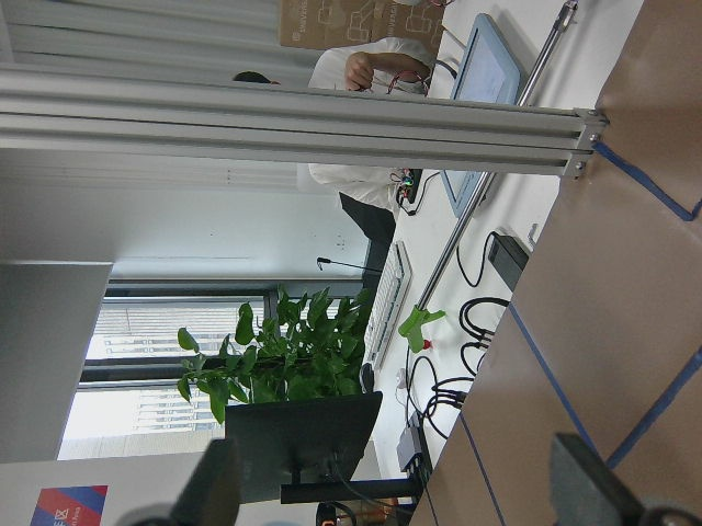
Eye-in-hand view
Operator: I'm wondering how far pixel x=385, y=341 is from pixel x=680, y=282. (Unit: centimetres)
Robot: 106.7 centimetres
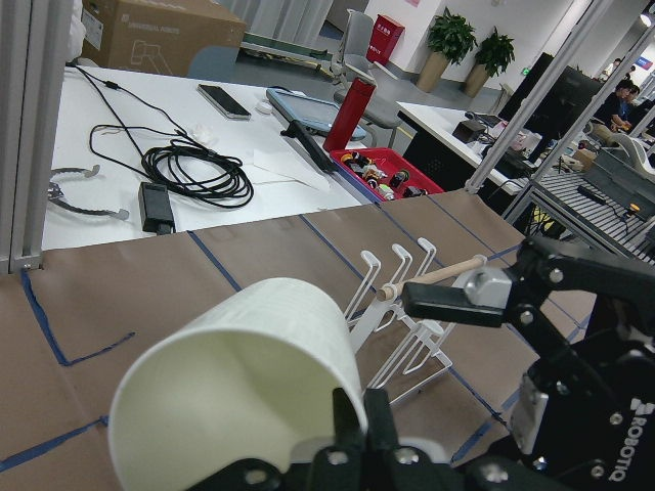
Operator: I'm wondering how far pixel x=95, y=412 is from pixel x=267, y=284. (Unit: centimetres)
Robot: 35.2 centimetres
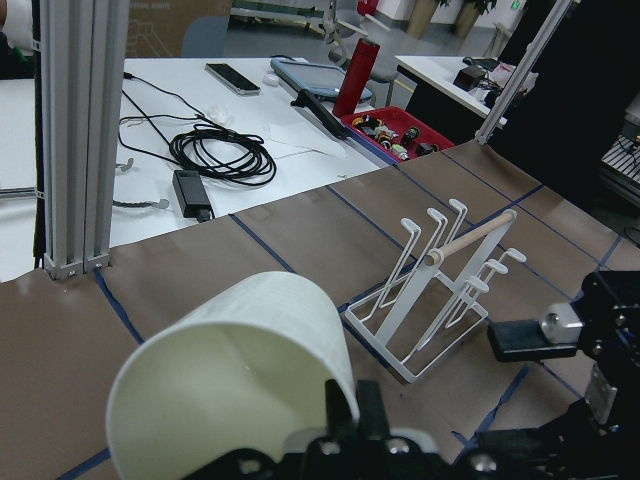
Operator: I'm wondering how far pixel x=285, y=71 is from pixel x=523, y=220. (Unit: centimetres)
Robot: 81.9 centimetres
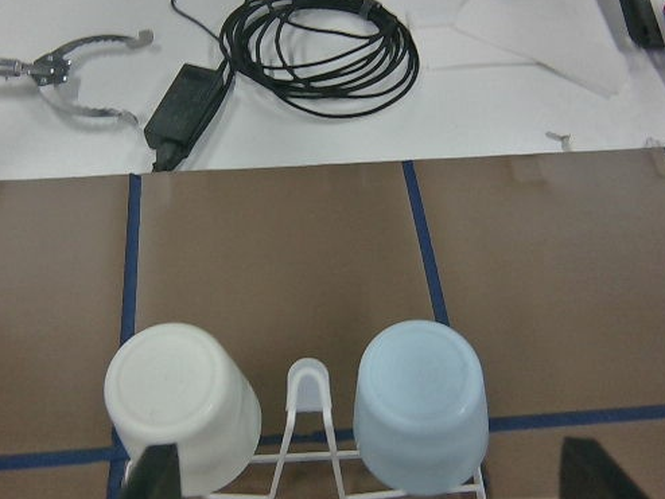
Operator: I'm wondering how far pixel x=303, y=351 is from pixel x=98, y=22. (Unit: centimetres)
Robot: 43.8 centimetres
